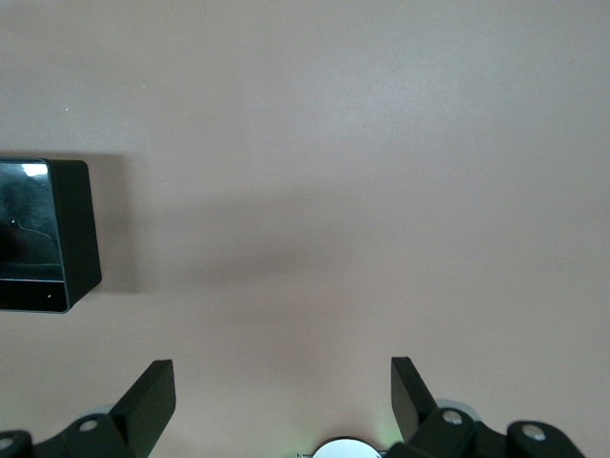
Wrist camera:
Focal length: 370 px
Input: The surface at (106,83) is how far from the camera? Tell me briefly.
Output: The surface at (106,83) has a depth from the camera of 23.1in.
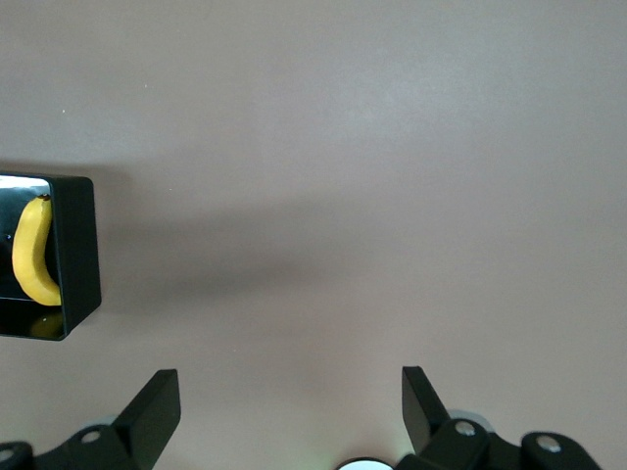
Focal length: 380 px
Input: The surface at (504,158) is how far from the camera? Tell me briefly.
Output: The surface at (504,158) has a depth from the camera of 21.6in.
